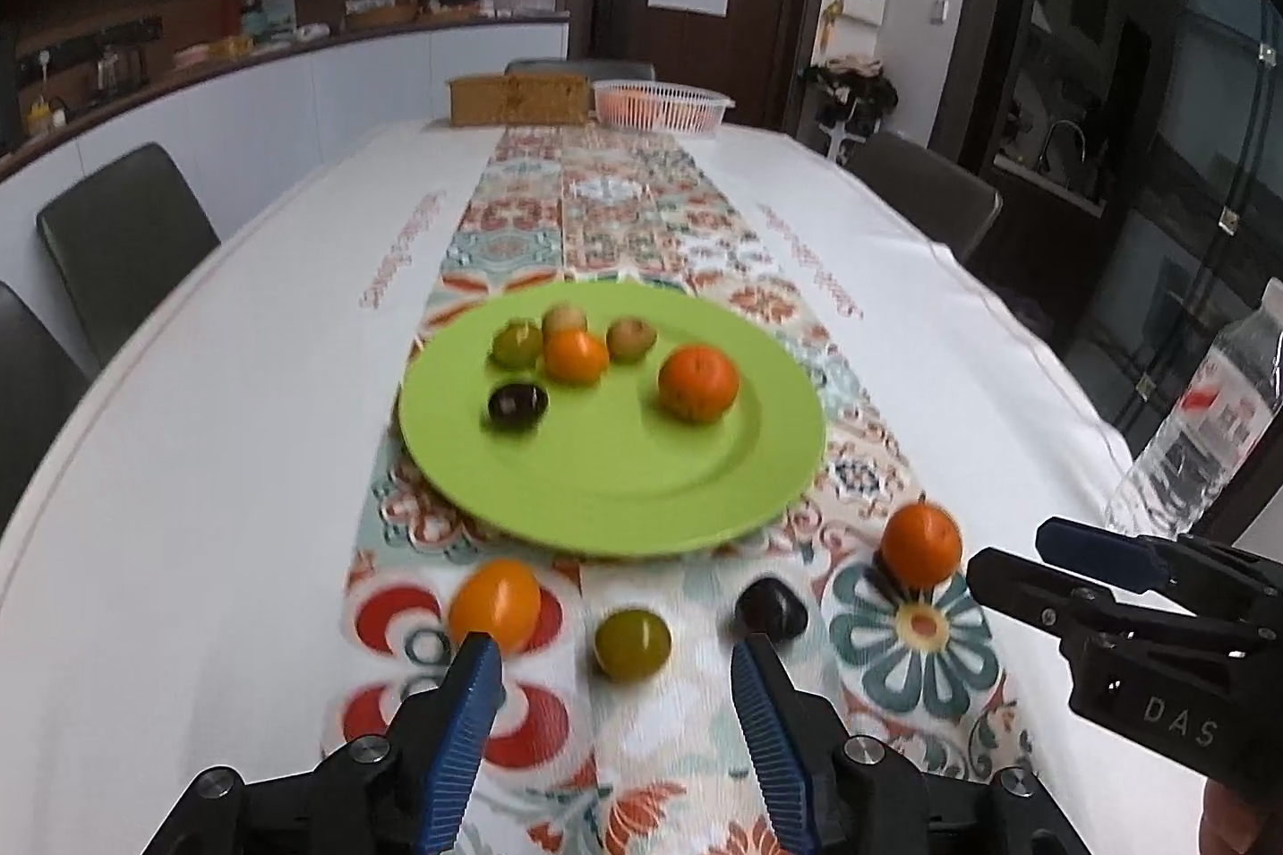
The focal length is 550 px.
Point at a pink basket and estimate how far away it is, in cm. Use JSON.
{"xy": [661, 104], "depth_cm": 78.2}
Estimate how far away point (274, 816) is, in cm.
6.2
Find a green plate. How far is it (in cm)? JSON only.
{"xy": [622, 487], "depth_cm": 24.8}
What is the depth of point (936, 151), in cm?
135.6
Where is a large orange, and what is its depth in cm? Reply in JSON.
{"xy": [919, 542], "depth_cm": 21.0}
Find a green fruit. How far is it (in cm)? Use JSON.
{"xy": [631, 645], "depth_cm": 18.1}
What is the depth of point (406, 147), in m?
0.706
